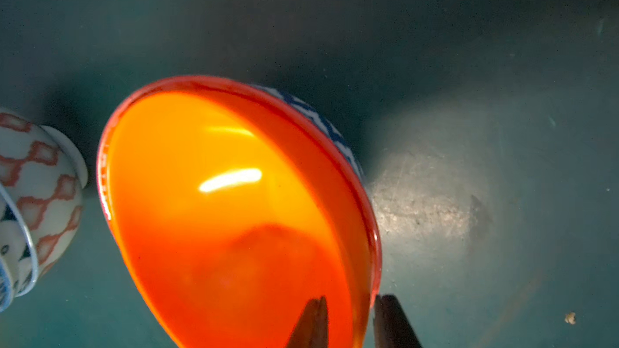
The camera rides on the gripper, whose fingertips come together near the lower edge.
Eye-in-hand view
Which way is the glossy orange bowl at (238, 210) from the fingertips, left or right, and how far? Left 5.6cm.
How far must you still advance to be level with the glossy orange bowl at (238, 210)? 5.3cm.
